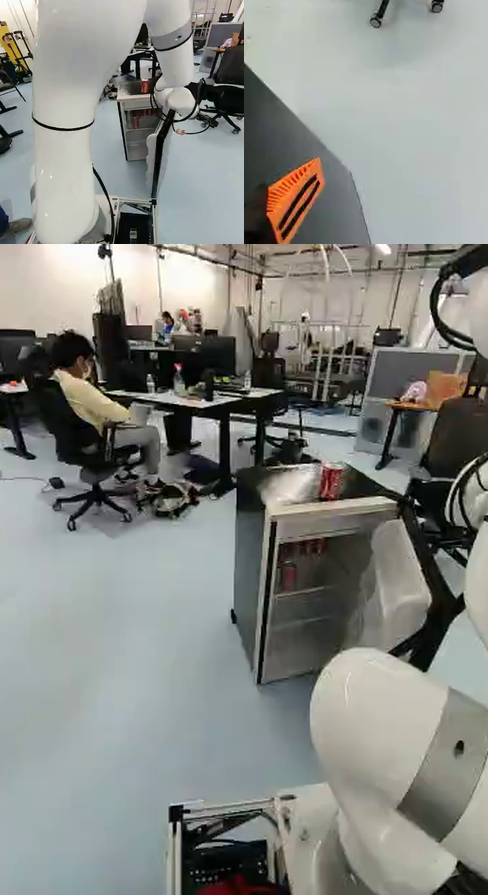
Which of pixel (426, 229) and pixel (330, 64) is at the greater distance from the camera? Use a full sentence. Of pixel (426, 229) and pixel (330, 64), the one farther from the camera is pixel (330, 64).
Which of pixel (467, 4) and pixel (426, 236) is at the greater distance from the camera? Use a full sentence. Of pixel (467, 4) and pixel (426, 236), the one farther from the camera is pixel (467, 4).
Which of pixel (348, 147) and pixel (287, 40) is at the greater distance from the camera? Use a full sentence. Of pixel (348, 147) and pixel (287, 40), the one farther from the camera is pixel (287, 40).
please estimate depth for pixel (268, 5)
Roughly is fine. Tell me briefly. Judging by eye, pixel (268, 5) is 1.4 metres from the camera.
Measure the straight-line distance from pixel (330, 64) to pixel (467, 4). Roughly is fine. Use a full sentence. The direct distance between pixel (330, 64) and pixel (467, 4) works out to 0.9 metres.
What's the spatial distance between pixel (426, 236) and pixel (268, 5)? Roughly is fine. Tell me briefly. The Euclidean distance from pixel (426, 236) to pixel (268, 5) measures 1.5 metres.
